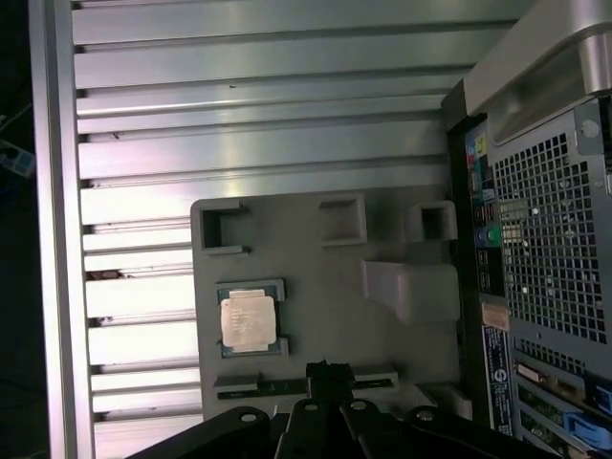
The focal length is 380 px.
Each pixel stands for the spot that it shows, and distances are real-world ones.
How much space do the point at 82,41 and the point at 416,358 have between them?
39.9 centimetres

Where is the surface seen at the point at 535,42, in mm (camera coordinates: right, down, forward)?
(121, -101, 197)

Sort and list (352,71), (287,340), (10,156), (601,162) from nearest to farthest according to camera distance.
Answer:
(601,162) → (287,340) → (352,71) → (10,156)

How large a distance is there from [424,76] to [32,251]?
122.4 centimetres

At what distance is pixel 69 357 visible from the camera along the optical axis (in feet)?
1.04

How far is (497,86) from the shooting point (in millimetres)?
236

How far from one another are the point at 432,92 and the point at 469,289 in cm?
17.6

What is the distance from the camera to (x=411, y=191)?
0.33 m

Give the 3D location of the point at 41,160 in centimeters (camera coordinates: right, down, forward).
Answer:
(-22.8, -6.4, 32.2)

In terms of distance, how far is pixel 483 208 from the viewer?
0.29m

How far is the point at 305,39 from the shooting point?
1.097ft

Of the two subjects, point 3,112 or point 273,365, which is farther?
point 3,112

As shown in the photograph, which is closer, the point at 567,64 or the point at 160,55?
the point at 567,64

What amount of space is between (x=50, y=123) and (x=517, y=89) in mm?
365

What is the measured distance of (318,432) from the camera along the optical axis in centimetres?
9.5

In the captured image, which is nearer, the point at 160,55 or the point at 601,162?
the point at 601,162

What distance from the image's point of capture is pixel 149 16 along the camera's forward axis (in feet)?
1.09

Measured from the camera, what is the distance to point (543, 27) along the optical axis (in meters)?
0.19

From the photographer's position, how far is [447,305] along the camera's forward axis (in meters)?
0.18

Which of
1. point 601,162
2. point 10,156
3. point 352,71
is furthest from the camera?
point 10,156

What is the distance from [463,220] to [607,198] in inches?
5.43

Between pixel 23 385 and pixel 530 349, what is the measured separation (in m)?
1.37

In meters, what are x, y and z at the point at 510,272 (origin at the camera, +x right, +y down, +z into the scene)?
(0.144, 0.027, 0.264)
